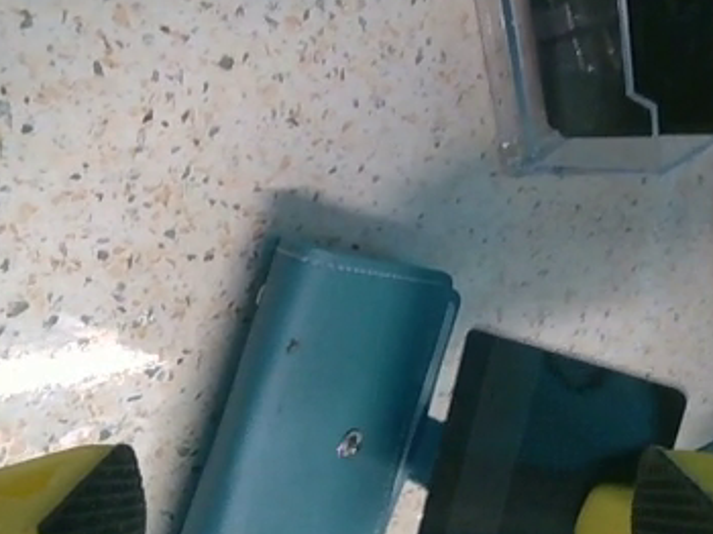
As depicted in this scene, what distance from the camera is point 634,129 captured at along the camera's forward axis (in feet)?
0.78

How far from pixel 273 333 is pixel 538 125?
121 mm

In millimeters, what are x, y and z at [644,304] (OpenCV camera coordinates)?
(128, 16, 351)

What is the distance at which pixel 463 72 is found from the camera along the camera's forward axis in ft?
0.77

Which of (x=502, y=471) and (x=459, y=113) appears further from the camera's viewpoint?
(x=459, y=113)

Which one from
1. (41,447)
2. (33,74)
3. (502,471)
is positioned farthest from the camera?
(502,471)

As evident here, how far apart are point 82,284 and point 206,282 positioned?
3.1 centimetres

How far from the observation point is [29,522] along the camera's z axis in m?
0.07

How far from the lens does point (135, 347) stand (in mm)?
189

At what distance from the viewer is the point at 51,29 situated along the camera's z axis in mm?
155

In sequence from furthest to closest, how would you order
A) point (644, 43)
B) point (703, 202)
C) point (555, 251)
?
point (703, 202) → point (555, 251) → point (644, 43)

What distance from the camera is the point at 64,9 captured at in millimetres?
155

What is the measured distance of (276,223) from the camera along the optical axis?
0.674 ft

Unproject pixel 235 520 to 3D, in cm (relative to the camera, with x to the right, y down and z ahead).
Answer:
(-2.9, 6.1, 19.9)

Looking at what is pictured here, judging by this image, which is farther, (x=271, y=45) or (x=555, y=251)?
(x=555, y=251)

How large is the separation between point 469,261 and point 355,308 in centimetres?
6.7

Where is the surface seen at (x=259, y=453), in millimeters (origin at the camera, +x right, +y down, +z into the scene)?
(-24, 45, 199)

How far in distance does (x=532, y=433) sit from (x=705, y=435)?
0.28m

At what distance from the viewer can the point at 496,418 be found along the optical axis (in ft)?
0.66

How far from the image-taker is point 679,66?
0.727ft

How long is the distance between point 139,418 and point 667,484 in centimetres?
13.8

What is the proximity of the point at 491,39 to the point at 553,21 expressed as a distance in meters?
0.02

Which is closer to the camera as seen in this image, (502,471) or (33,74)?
(33,74)
